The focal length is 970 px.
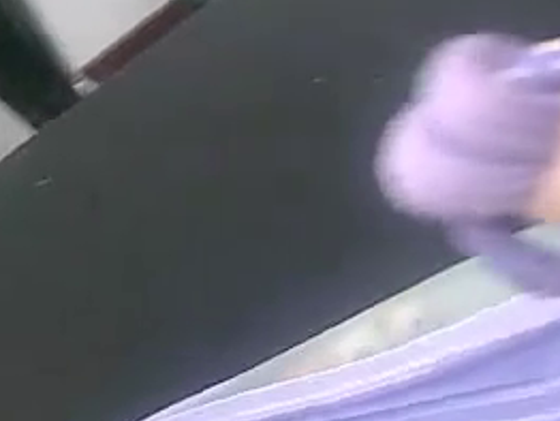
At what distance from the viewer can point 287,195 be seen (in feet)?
1.312

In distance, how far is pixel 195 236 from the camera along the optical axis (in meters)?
0.407

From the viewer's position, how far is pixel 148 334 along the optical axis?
37.8 centimetres

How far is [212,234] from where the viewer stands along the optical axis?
40.3 centimetres

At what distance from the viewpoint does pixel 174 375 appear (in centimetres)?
35.6

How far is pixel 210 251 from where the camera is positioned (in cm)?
39.6

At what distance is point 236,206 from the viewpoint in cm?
40.9
